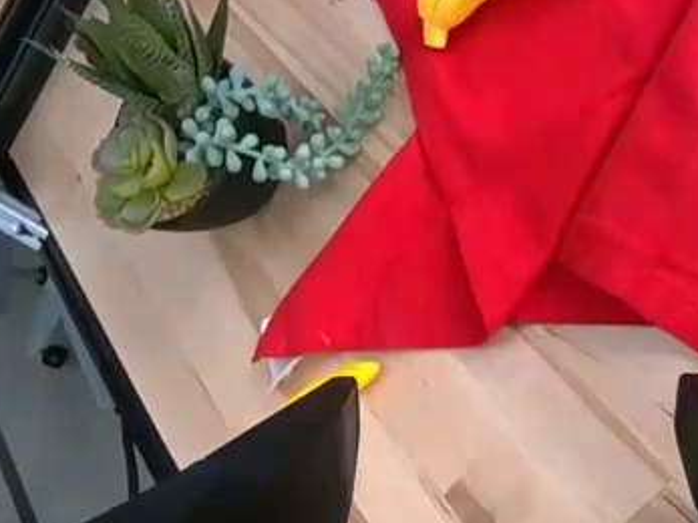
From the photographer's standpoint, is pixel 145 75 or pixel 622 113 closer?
pixel 622 113

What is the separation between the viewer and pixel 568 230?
0.868 feet

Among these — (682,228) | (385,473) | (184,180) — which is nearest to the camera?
(682,228)

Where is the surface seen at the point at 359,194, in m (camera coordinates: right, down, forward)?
(0.007, -0.036, 0.356)

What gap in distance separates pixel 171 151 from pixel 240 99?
0.140ft

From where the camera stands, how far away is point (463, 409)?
298 mm

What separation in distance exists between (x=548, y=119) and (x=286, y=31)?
19.4cm

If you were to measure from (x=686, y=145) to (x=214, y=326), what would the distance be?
0.950 feet

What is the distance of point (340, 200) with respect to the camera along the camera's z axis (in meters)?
0.364

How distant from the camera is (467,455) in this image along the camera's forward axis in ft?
0.961

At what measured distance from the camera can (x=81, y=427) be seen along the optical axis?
6.654ft

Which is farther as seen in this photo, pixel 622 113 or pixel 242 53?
pixel 242 53

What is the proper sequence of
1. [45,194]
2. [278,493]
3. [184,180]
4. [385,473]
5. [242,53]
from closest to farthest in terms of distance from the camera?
[278,493] → [385,473] → [184,180] → [242,53] → [45,194]

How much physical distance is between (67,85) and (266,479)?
0.555 m

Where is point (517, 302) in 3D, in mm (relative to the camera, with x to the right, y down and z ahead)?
(75, 18, 279)

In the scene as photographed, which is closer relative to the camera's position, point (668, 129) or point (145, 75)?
point (668, 129)

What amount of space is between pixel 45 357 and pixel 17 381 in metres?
0.211

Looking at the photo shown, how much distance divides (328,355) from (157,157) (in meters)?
0.130

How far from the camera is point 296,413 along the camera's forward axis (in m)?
0.090

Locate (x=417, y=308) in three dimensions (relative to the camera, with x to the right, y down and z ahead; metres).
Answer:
(0.034, 0.023, 0.317)

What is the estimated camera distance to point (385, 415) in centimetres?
32.5

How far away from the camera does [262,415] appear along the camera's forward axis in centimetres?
38.0

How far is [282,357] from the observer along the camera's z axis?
0.358 metres
